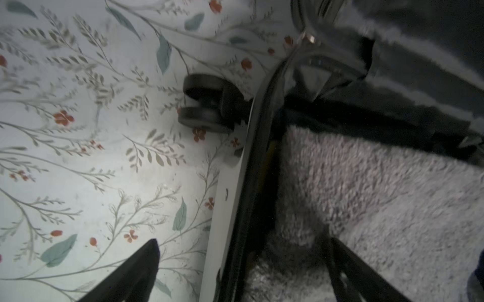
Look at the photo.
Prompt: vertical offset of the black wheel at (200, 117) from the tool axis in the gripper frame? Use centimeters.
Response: Up 4.4 centimeters.

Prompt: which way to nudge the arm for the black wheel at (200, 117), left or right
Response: Left.

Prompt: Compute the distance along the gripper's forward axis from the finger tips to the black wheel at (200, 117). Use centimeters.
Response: 8.9 centimeters.

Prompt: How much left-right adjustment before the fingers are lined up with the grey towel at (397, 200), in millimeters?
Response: Right 108 millimeters.

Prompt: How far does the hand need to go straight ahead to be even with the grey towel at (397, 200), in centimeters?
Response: 2.7 centimeters.

